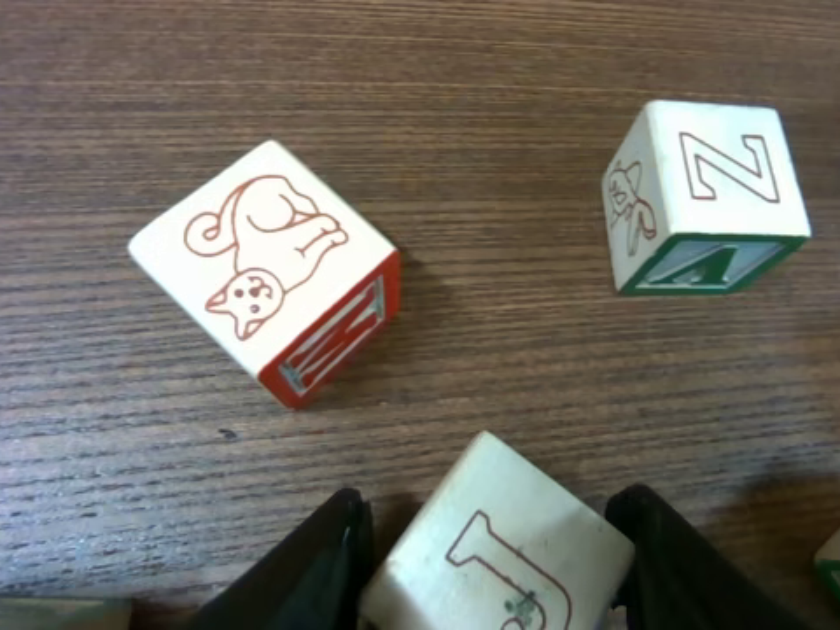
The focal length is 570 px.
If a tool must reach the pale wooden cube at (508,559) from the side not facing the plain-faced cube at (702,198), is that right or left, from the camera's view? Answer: Left.
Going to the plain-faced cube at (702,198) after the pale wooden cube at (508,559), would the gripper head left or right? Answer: Right.
